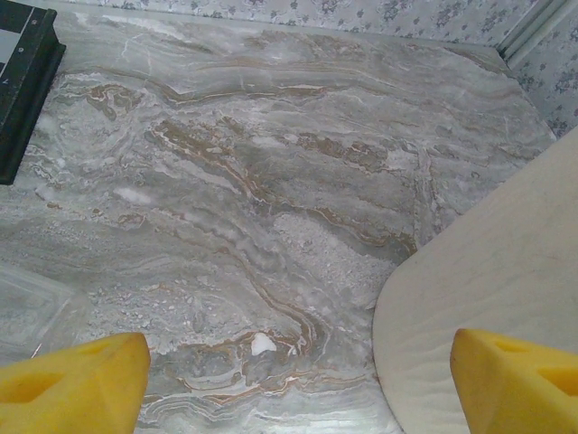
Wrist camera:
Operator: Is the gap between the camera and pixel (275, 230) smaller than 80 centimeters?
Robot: yes
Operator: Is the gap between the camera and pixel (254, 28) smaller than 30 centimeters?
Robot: no
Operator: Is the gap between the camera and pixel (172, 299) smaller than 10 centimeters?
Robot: no
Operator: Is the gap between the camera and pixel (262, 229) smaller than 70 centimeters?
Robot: yes
